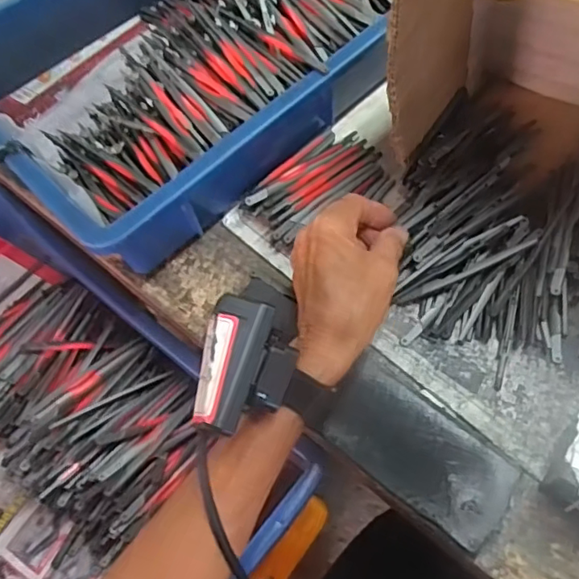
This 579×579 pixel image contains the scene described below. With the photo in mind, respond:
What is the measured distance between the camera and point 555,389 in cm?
35.7

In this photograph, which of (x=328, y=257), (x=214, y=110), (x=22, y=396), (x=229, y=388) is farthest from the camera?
(x=22, y=396)

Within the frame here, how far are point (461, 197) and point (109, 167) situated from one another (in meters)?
0.262

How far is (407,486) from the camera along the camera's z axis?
333 mm

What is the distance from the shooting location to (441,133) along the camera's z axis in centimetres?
42.8

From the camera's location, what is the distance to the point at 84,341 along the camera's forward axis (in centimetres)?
49.7

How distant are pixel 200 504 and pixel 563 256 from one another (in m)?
0.273

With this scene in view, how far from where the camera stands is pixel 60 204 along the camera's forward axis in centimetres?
38.5

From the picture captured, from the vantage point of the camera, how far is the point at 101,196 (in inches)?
16.72

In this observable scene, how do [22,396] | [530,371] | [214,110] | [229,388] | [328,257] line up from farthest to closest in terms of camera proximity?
[22,396], [214,110], [530,371], [328,257], [229,388]

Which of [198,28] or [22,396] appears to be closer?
[198,28]

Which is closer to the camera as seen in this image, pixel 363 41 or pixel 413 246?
pixel 413 246

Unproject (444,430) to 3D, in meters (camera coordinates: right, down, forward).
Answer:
(0.095, 0.085, 0.343)

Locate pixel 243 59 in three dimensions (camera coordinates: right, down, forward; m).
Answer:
(-0.034, -0.172, 0.410)

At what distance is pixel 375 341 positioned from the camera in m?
0.386

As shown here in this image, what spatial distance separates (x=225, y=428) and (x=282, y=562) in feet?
2.207

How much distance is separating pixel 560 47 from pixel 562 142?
2.85 inches

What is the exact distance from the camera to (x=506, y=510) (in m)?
0.328

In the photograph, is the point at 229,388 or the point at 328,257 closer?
the point at 229,388

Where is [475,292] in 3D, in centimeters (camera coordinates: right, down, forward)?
(12.9, 0.2, 38.0)

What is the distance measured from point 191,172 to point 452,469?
251 millimetres

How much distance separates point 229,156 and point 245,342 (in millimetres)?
158

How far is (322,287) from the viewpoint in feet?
1.055
